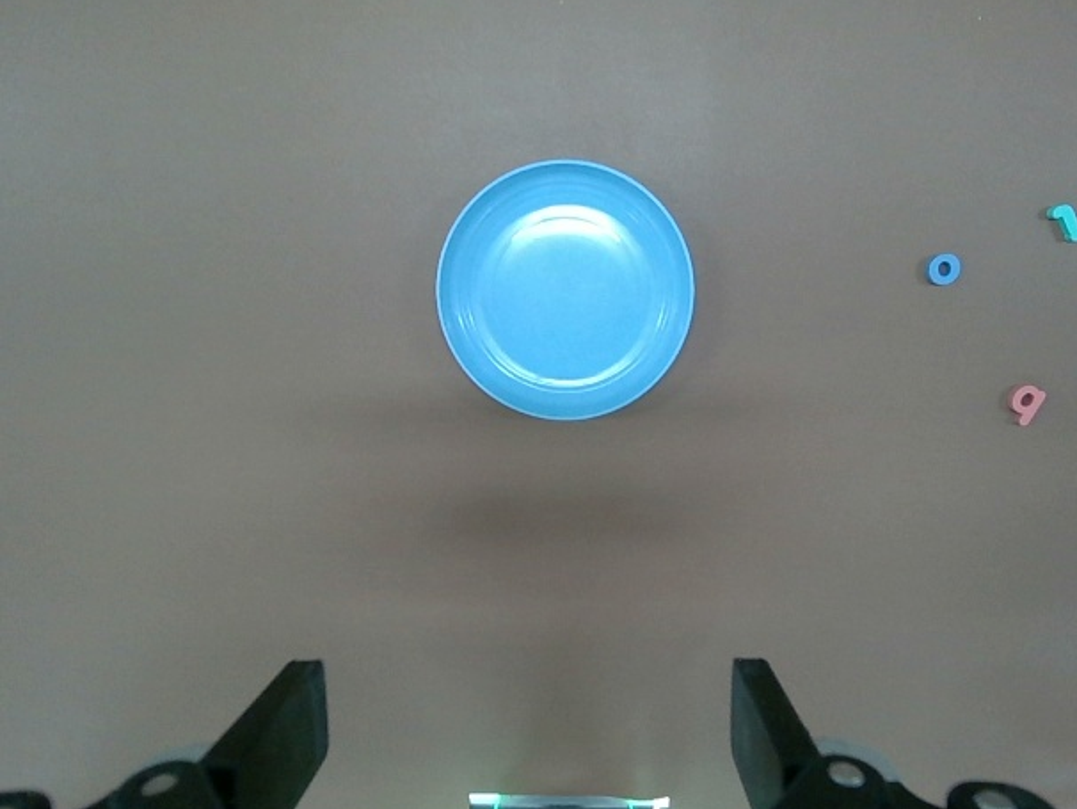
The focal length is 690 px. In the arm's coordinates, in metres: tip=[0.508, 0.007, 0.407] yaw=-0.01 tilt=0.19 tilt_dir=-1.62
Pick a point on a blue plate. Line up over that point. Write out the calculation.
Blue plate: at (566, 280)
Spot straight below the gripper: (564, 353)
Gap right in the picture ~ 0.002 m
Gap up in the picture ~ 0.058 m
Picture right, in the arm's axes = (cos(yaw), sin(yaw)) = (cos(-0.01), sin(-0.01)) = (1.000, -0.010)
Picture up, in the arm's axes = (-sin(yaw), cos(yaw)) = (0.010, 1.000)
Move = gap right * picture right + gap up * picture up = 0.002 * (1.000, -0.010) + 0.058 * (0.010, 1.000) = (0.003, 0.058) m
New position = tip + move = (0.508, 0.007) + (0.003, 0.058) = (0.511, 0.065) m
Distance to move = sqrt(0.003**2 + 0.058**2) = 0.058 m
Lined up before the move (within 0.02 m)? 0.058 >= 0.02, so no
